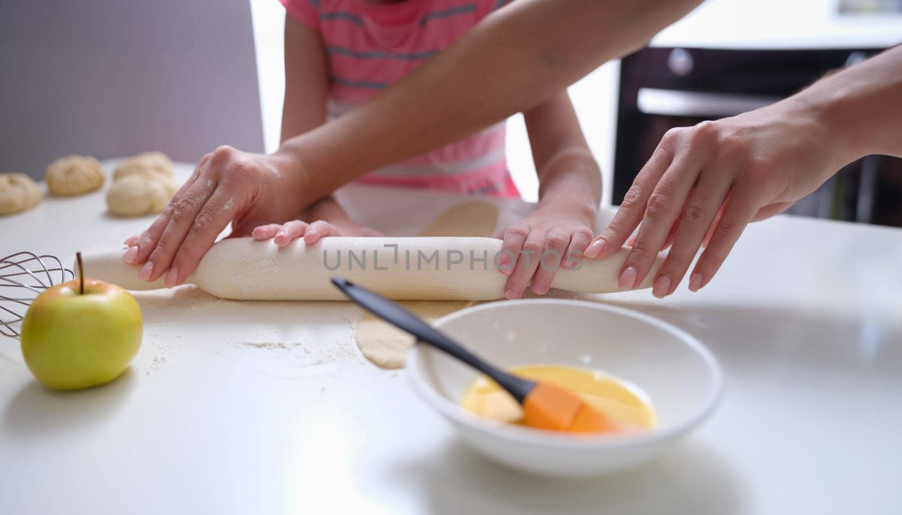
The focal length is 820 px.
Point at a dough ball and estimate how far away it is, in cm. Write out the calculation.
Pixel: (140, 194)
Opposite edges: (106, 202), (178, 186)
Apparent size = sqrt((178 - 106)**2 + (202 - 186)**2) = 74 px
Actual size ~ 7.4 cm
Depth = focal length * actual size / apparent size = 820 * 7.4 / 74 = 82.0 cm
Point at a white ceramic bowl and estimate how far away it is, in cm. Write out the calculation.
Pixel: (572, 344)
Opposite edges: (407, 372), (721, 385)
Apparent size = sqrt((721 - 407)**2 + (385 - 372)**2) = 314 px
Actual size ~ 16.5 cm
Depth = focal length * actual size / apparent size = 820 * 16.5 / 314 = 43.1 cm
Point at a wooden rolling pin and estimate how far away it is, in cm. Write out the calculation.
Pixel: (357, 264)
Opposite edges: (87, 269), (655, 269)
Apparent size = 655 - 87 = 568 px
Actual size ~ 41.2 cm
Depth = focal length * actual size / apparent size = 820 * 41.2 / 568 = 59.5 cm
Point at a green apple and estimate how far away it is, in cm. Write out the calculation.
Pixel: (81, 334)
Opposite edges: (25, 357), (140, 308)
Apparent size = sqrt((140 - 25)**2 + (357 - 308)**2) = 125 px
Actual size ~ 7.4 cm
Depth = focal length * actual size / apparent size = 820 * 7.4 / 125 = 48.5 cm
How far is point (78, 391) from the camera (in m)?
0.50
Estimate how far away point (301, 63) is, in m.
0.88
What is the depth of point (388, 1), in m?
0.89
